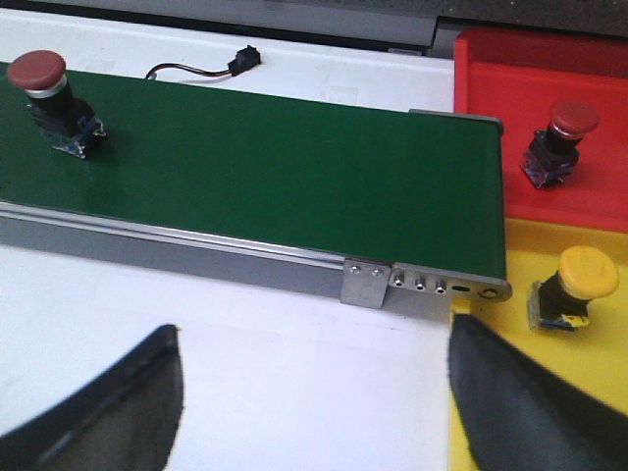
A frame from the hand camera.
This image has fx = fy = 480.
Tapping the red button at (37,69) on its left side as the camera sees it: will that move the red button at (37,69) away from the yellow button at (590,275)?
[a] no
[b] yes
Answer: a
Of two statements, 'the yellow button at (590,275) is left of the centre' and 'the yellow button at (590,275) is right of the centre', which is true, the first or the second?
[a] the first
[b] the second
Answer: b
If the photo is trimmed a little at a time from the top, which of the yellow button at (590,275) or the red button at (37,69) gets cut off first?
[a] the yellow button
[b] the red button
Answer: b
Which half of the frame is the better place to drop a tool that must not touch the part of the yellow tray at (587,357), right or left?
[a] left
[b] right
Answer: a
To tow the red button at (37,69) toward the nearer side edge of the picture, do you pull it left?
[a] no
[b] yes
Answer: b
